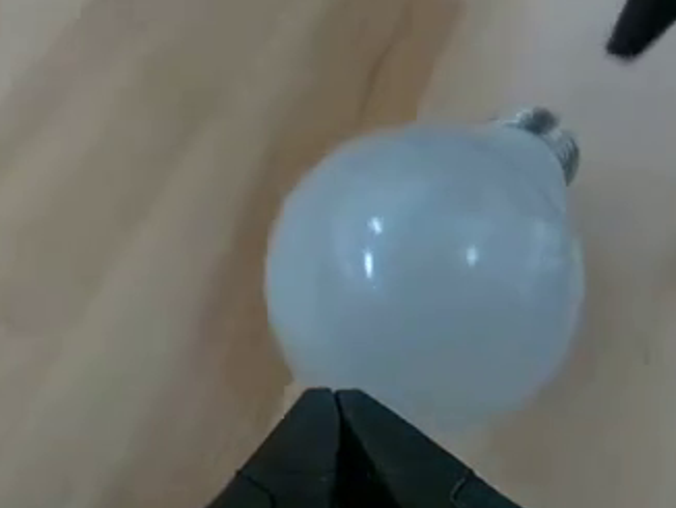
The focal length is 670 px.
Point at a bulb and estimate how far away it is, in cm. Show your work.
Location: (426, 276)
Endpoints: (265, 280), (582, 264)
Size in the image = sqrt((582 - 265)^2 + (280 - 264)^2) = 317 px
Actual size: about 5.9 cm
Depth = focal length * actual size / size in the image = 670 * 5.9 / 317 = 12.5 cm
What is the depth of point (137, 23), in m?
0.180
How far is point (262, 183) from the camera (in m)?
0.166
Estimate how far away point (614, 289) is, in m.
0.173
